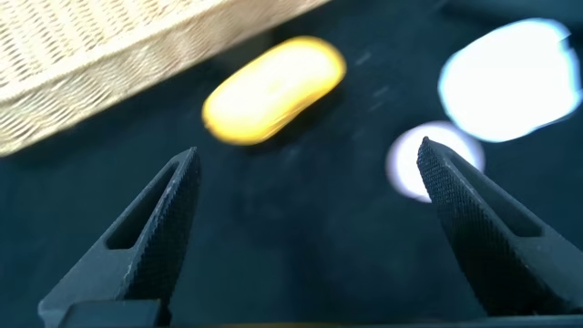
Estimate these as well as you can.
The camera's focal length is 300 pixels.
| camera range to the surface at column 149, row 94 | 26.7 centimetres |
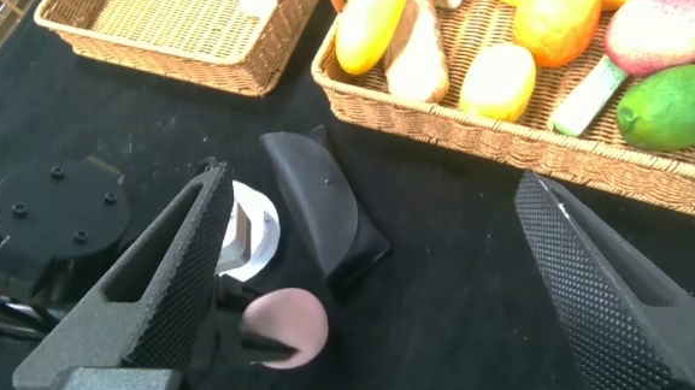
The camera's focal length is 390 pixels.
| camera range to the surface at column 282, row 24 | 46.7 centimetres |
